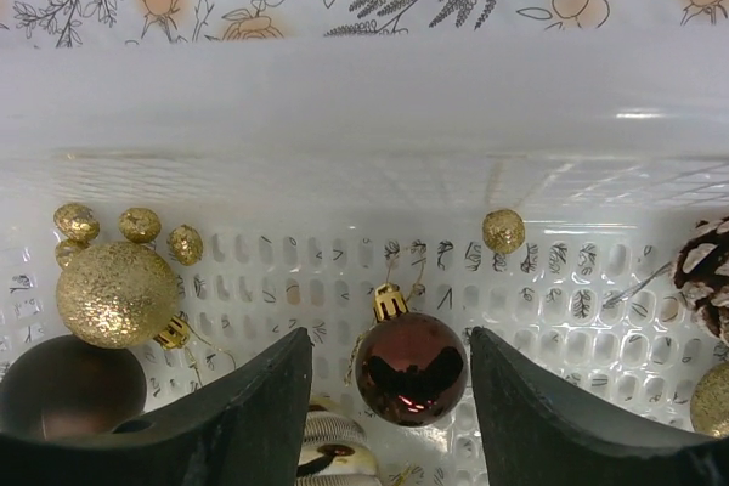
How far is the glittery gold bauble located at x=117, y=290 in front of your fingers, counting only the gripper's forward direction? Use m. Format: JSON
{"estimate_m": 0.017}
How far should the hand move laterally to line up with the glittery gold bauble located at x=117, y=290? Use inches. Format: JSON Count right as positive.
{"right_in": -3.5}
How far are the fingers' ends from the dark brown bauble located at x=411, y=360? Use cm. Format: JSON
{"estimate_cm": 0.9}
